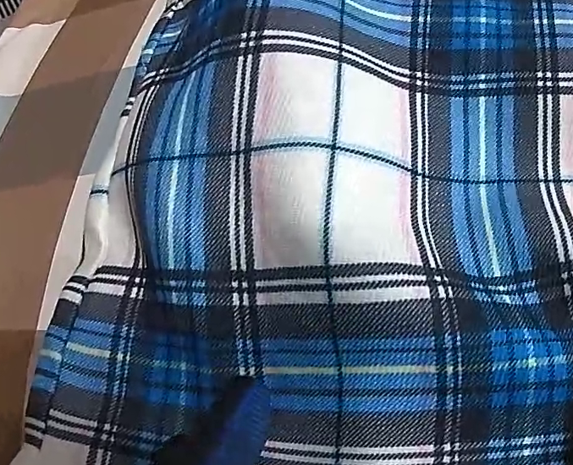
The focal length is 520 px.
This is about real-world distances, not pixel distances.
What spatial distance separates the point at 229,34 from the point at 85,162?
93mm

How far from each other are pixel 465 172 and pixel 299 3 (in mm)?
70

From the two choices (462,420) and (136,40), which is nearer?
(462,420)

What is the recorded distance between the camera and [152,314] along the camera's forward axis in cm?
14.0

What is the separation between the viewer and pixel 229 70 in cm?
14.2

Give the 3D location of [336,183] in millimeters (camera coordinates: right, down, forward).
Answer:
(12, -12, 127)

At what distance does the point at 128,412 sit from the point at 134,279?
37mm

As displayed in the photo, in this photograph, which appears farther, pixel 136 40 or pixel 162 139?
pixel 136 40

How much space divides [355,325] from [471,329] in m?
0.026

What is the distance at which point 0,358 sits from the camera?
163 millimetres

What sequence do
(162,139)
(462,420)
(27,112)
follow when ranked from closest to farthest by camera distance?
(462,420) → (162,139) → (27,112)

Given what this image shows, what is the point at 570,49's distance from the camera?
13.1 cm

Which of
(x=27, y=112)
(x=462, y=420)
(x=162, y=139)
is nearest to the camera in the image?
(x=462, y=420)

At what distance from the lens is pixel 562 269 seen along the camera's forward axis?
0.115 m

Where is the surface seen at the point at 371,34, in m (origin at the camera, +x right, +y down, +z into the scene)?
(0.023, -0.059, 0.147)

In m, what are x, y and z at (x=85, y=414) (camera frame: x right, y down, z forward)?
(-0.058, 0.048, 0.132)

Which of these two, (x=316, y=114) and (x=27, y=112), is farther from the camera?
(x=27, y=112)

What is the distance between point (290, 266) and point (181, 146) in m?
0.047

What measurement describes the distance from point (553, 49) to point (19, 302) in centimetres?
19.7

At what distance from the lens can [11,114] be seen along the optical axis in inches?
9.37

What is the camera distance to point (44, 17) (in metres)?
0.291

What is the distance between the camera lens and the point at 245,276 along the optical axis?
128mm

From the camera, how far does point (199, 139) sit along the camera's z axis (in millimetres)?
140
